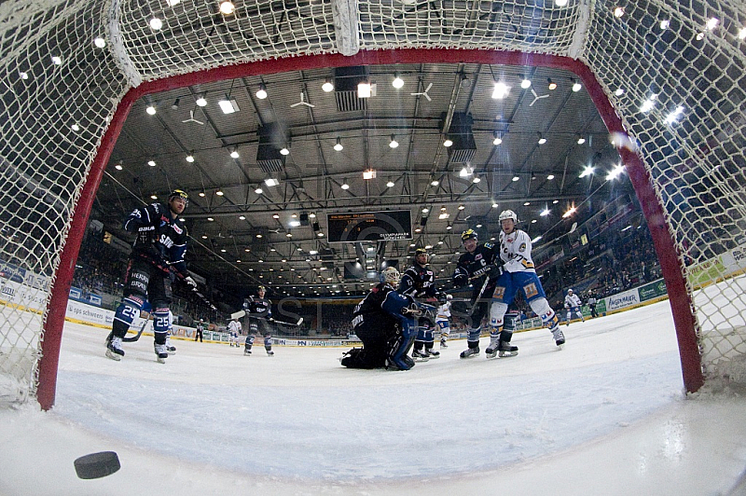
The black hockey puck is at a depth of 89 cm.
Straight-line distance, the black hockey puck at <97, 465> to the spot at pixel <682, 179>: 163 cm.
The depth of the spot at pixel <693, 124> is 130 cm.
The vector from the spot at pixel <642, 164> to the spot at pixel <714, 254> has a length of 32 cm.
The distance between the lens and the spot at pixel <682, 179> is 128 cm.
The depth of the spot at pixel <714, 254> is 125 cm.
